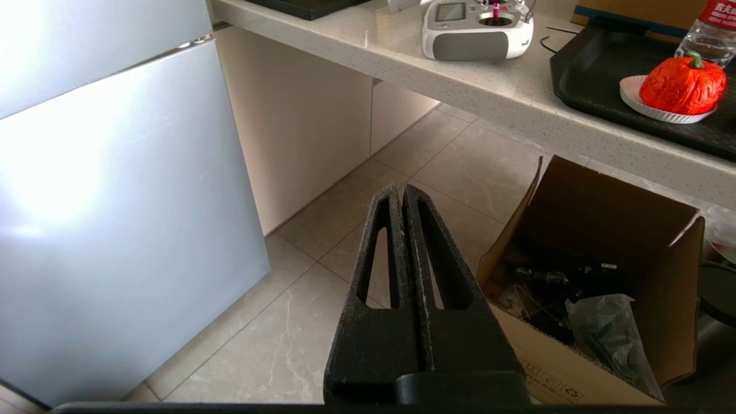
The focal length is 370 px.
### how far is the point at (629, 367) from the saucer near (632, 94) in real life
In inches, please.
That's roughly 23.9 inches.

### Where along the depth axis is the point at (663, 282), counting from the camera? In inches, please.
37.6 inches from the camera.

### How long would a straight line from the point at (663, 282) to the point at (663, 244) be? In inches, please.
Roughly 5.1 inches in a straight line.

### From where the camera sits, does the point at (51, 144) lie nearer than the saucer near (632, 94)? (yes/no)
no

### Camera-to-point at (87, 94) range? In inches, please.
It's about 23.5 inches away.

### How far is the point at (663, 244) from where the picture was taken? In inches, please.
About 40.3 inches.

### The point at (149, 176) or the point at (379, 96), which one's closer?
The point at (149, 176) sits closer.

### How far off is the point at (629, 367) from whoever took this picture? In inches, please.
Maybe 30.3 inches.

